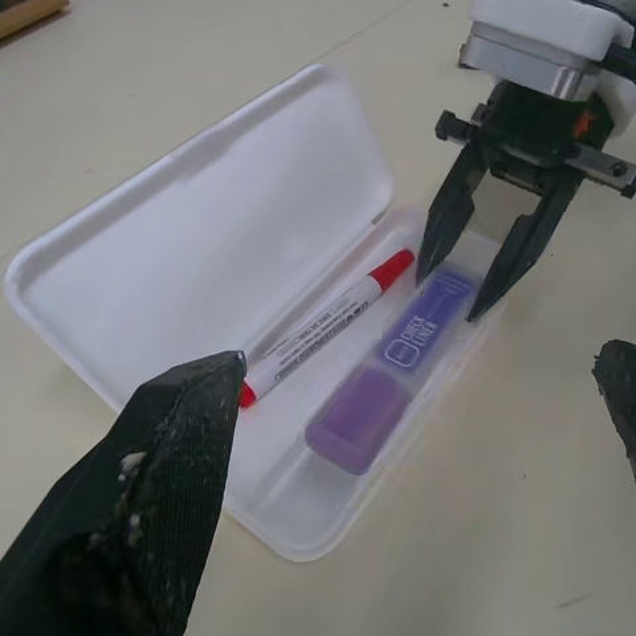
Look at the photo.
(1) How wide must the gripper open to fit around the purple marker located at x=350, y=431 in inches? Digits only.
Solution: 1.1
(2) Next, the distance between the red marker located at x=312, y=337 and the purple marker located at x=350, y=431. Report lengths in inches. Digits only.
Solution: 2.7
